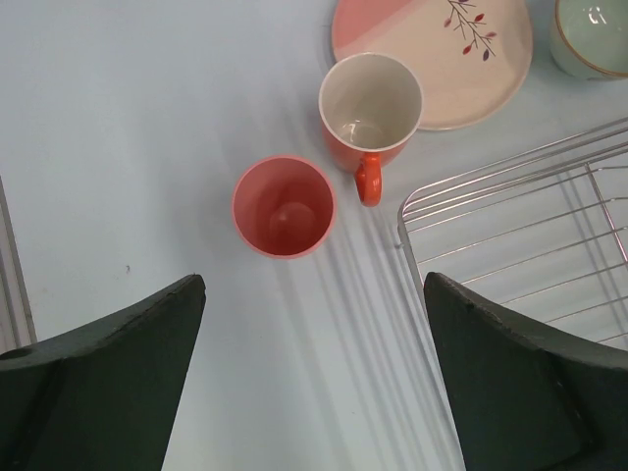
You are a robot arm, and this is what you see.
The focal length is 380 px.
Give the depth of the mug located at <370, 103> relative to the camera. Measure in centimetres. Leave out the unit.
36.2
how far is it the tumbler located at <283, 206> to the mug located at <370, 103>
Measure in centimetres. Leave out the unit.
13.0
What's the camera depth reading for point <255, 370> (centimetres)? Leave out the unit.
37.0
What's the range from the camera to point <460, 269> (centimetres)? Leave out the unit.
37.8
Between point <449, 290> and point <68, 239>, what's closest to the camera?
point <449, 290>
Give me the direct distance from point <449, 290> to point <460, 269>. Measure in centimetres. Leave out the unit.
27.5
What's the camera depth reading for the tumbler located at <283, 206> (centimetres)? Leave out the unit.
38.6
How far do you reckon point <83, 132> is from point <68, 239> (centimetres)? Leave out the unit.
11.4
